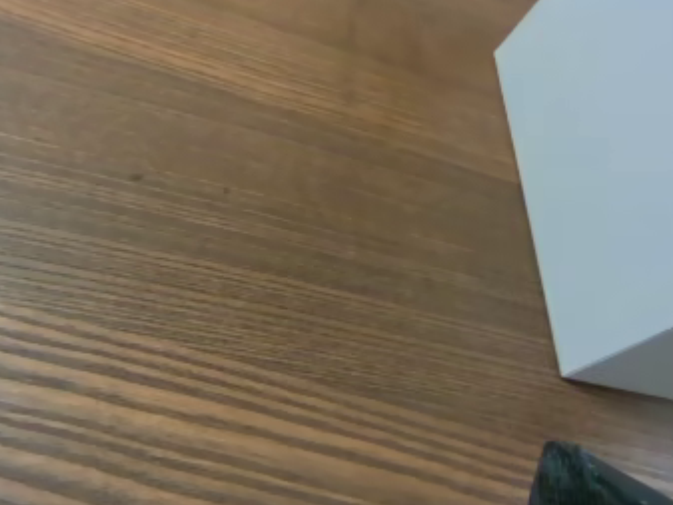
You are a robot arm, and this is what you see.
Operator: Which one is deeper in the image, the spot at [508, 142] or the spot at [292, 184]?
Robot: spot at [508, 142]
Operator: Which one is deeper in the image, the spot at [476, 382] or the spot at [460, 182]?
Robot: spot at [460, 182]
Operator: Which one is deeper in the image, the spot at [78, 480] or the spot at [608, 280]?
Robot: spot at [608, 280]
Operator: How far does the spot at [292, 184] sit from the spot at [460, 182] in inches? Digits only.
Robot: 3.3
